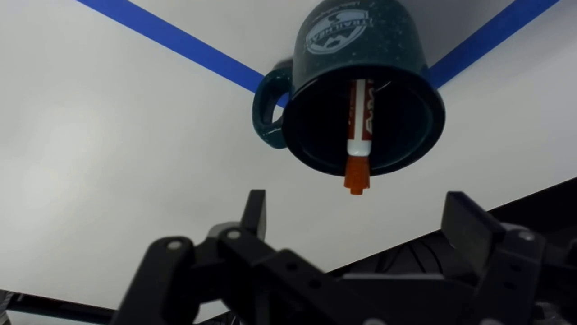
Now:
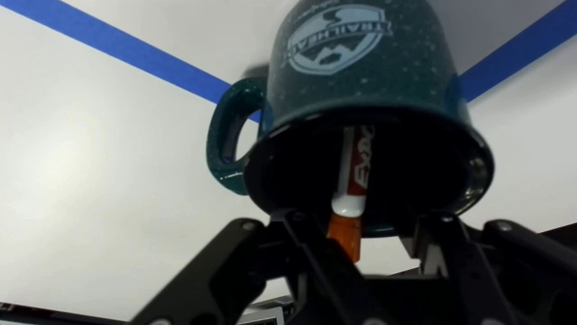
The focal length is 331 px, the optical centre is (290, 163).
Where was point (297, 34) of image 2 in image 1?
[312, 32]
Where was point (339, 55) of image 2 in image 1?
[338, 41]
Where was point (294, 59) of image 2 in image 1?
[310, 47]
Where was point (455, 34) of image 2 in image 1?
[424, 28]
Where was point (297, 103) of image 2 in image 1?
[314, 70]
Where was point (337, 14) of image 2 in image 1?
[337, 16]
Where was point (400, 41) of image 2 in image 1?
[377, 30]
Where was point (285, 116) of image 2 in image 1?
[306, 80]
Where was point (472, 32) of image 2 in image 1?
[436, 26]
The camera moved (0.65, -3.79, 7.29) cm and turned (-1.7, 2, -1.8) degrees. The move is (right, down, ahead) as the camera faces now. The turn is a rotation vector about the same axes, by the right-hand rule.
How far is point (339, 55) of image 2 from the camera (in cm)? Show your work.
Match in image 1: (338, 41)
Lens distortion: small
Without the rotation = (338, 41) rotated by (1.7, -2, 1.8) degrees = (331, 32)
Disparity in y = 32 − 55 = -23 px
Pixels from centre = 32 − 163 = -131 px
Depth = (focal length × move down − pixels from centre × move ahead) / disparity = (331 × (-3.79) − (-131) × 7.29) / (-23) = (-1254.49 − (-954.99)) / (-23) = -299.5 / (-23) = 13.0 cm
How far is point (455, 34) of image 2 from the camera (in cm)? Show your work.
Match in image 1: (424, 28)
Lens distortion: small
Without the rotation = (424, 28) rotated by (1.7, -2, 1.8) degrees = (417, 22)
Disparity in x = 417 − 455 = -38 px
Pixels from centre = 417 − 290 = 127 px
Depth = (focal length × move right − pixels from centre × move ahead) / disparity = (331 × 0.65 − 127 × 7.29) / (-38) = (215.15 − 925.83) / (-38) = -710.68 / (-38) = 18.7 cm
